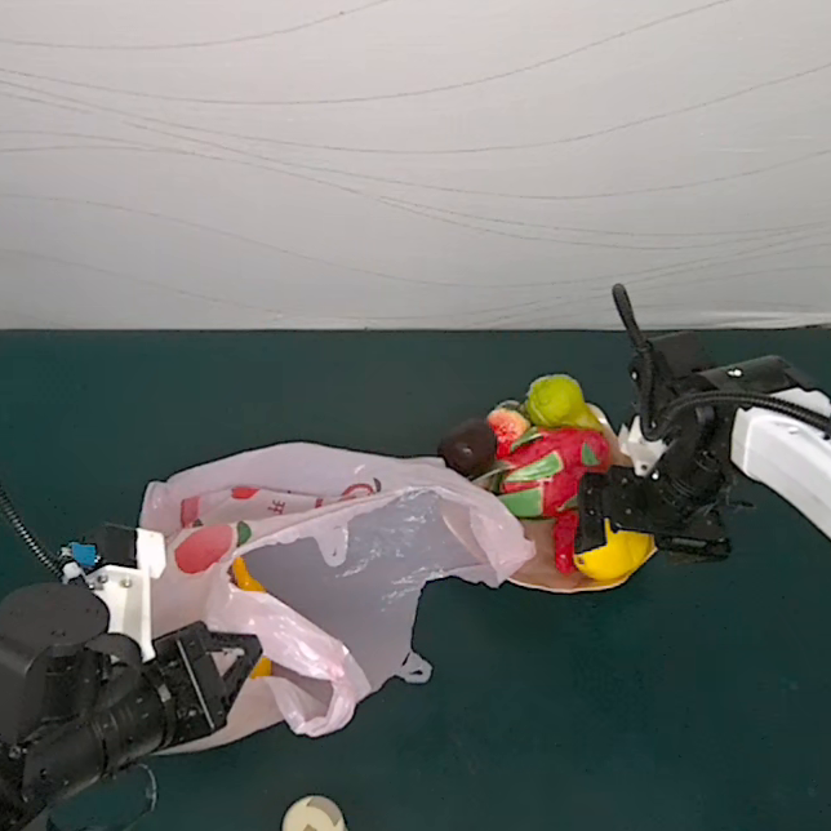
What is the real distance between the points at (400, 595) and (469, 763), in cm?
17.5
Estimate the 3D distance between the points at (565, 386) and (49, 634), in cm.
69.2
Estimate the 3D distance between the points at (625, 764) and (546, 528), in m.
0.252
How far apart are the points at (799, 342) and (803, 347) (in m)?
0.012
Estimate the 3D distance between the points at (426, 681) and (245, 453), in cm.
28.9
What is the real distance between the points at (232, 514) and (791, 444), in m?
0.519
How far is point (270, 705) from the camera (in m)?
0.720
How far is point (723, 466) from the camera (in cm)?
68.8
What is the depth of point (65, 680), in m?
0.489
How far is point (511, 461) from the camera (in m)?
1.016
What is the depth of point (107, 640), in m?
0.501
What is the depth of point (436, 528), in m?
0.979
